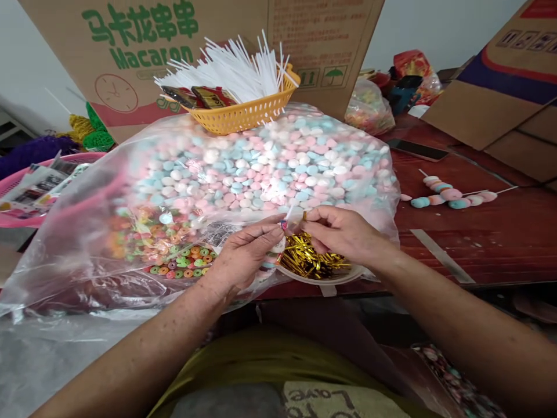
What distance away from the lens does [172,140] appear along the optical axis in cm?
35.8

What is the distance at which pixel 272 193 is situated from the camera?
404 mm

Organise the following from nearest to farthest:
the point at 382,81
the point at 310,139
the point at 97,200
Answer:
the point at 97,200 < the point at 310,139 < the point at 382,81

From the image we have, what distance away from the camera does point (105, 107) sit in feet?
1.359

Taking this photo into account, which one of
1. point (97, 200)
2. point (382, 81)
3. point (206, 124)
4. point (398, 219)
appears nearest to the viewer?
point (97, 200)

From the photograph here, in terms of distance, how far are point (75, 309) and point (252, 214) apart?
366 mm

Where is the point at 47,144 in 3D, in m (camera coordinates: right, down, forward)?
(-1.885, -0.703, 1.144)

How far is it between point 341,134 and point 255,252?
39.7 cm

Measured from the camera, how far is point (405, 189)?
1.740 ft

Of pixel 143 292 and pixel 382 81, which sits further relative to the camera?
pixel 382 81

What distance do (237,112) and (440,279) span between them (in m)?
0.399

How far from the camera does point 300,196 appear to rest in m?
0.418

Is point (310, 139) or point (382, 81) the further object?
point (382, 81)

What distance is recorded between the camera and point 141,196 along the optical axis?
12.30 inches

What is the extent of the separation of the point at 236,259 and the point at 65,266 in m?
0.293

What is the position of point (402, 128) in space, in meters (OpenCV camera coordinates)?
(0.449, -0.395, 0.802)

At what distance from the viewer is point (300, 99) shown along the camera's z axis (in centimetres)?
50.7

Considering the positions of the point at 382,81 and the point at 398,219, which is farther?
the point at 382,81

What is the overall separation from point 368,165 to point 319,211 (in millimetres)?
240

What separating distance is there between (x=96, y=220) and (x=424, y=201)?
67.8 centimetres

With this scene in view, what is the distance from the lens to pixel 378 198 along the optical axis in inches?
14.83

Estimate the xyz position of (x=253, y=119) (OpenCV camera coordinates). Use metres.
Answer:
(-0.051, -0.229, 0.352)

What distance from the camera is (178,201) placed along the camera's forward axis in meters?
0.320
